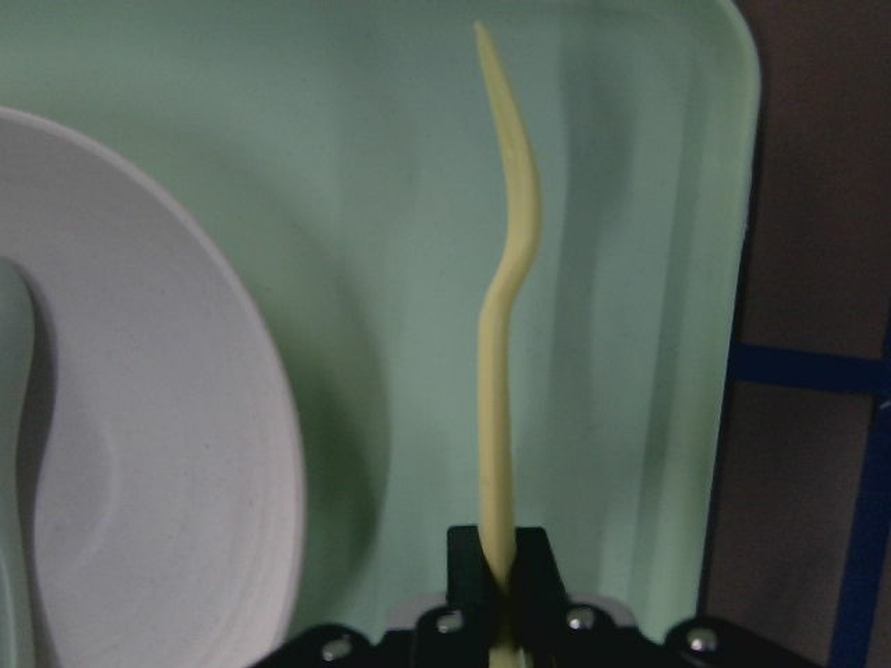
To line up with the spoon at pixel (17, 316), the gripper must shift left.
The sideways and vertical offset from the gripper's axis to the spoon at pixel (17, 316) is 13 cm to the left and 6 cm up.
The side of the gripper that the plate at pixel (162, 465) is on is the left.
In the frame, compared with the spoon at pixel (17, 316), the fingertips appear lower.
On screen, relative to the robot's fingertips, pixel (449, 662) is lower.
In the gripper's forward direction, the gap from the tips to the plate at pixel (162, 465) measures 2 cm.
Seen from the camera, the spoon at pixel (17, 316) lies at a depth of 17 cm.
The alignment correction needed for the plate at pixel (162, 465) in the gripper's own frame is 9 cm to the left and 2 cm up.
